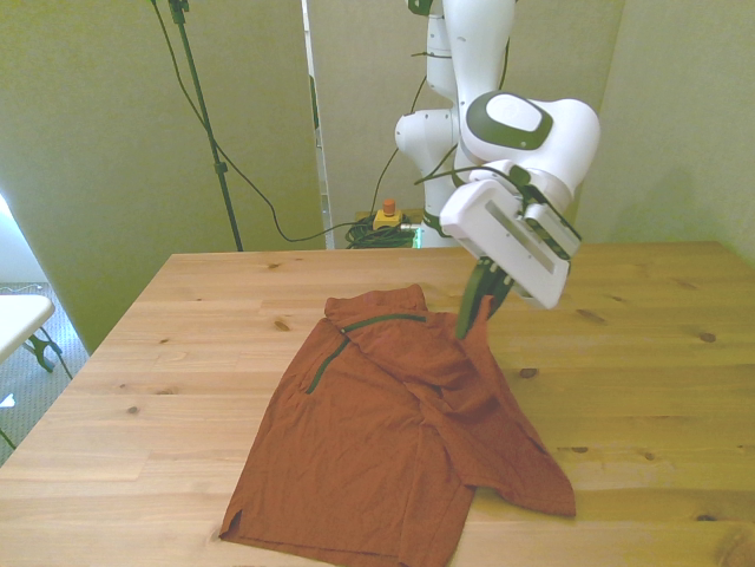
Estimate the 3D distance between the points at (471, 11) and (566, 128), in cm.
23.3
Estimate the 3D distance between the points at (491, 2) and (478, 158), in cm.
23.5
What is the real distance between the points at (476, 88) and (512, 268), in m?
0.33
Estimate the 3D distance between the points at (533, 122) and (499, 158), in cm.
5.9
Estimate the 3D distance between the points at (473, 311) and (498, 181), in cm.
15.8
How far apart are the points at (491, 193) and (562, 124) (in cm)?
14.7
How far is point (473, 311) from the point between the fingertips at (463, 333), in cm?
3.1
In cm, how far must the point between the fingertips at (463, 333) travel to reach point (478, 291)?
5.5
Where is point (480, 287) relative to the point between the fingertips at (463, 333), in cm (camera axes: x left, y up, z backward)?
-2.1, 5.7, 0.4
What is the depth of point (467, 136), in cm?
61.0
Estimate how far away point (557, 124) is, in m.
0.60
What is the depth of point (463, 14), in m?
0.67
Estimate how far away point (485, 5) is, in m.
0.66
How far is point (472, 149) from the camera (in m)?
0.62
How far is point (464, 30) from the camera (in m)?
0.69
